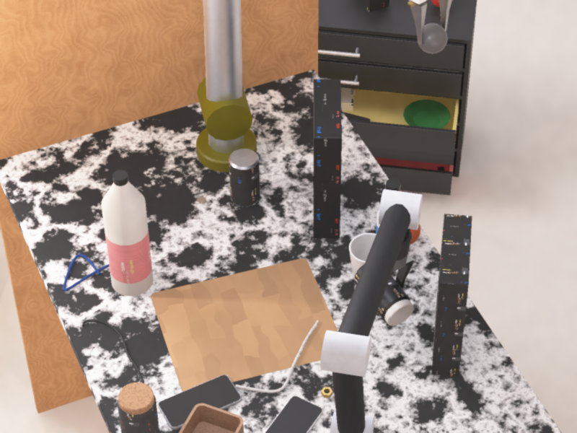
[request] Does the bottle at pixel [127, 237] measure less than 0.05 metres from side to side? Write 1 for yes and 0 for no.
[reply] 0
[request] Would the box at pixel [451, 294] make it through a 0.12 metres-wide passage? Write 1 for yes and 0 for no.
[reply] 1
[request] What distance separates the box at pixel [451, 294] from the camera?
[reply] It's 3.02 metres away.
